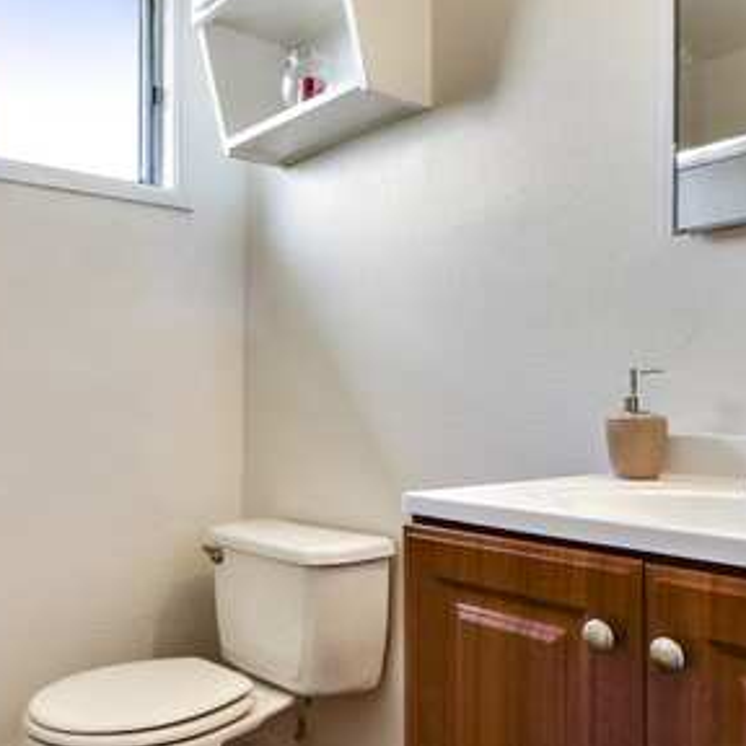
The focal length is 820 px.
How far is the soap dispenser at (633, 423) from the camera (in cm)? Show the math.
Edges: (636, 366), (636, 481)
Real size ≈ 17.5 cm
Size in pixels = 481 - 366 = 115 px
Distance = focal length × real size / size in pixels = 820 × 17.5 / 115 = 124.8 cm
